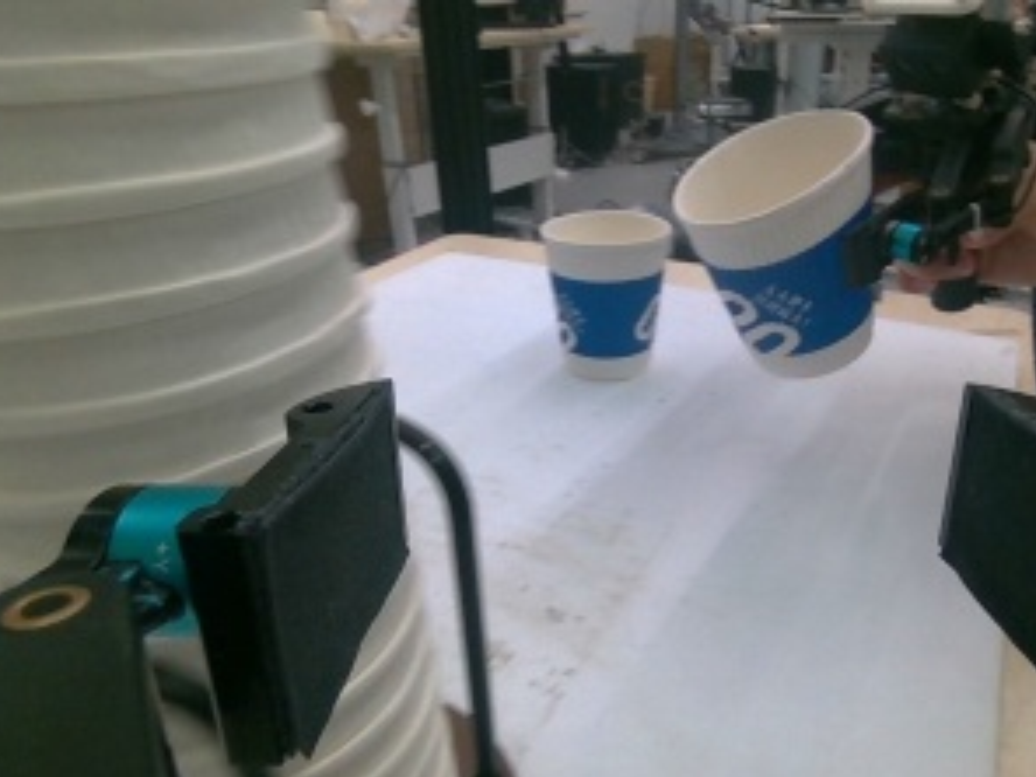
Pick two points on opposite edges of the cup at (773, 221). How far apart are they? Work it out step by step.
Physical span ≈ 12.2 cm
Opposite edges: (773, 120), (773, 372)
Span in the image = 372 − 120 = 252 px
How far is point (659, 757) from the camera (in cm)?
24.6
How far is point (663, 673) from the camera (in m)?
0.277
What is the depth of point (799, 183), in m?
0.359
